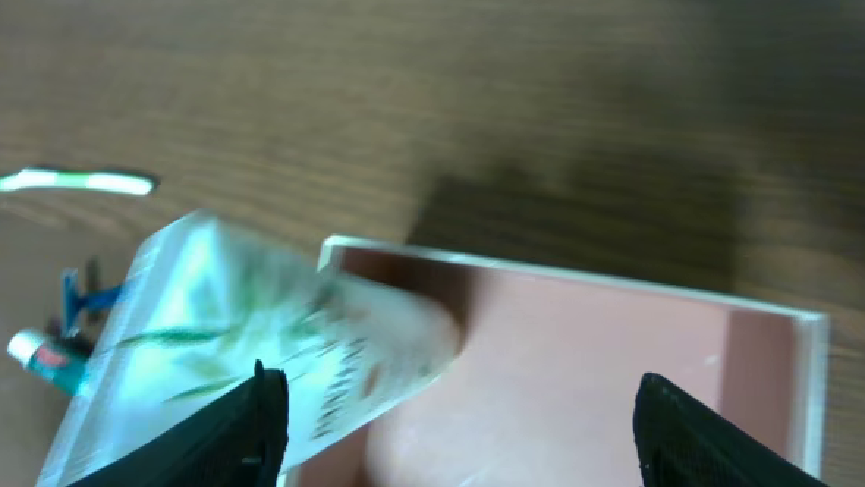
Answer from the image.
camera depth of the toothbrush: 0.36 metres
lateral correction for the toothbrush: Left
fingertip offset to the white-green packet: 0.05 metres to the left, 0.02 metres up, 0.01 metres forward
